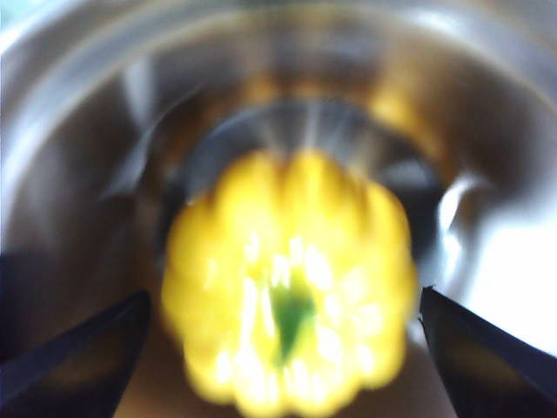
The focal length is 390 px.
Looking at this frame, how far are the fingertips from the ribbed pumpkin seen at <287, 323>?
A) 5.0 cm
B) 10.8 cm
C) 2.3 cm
C
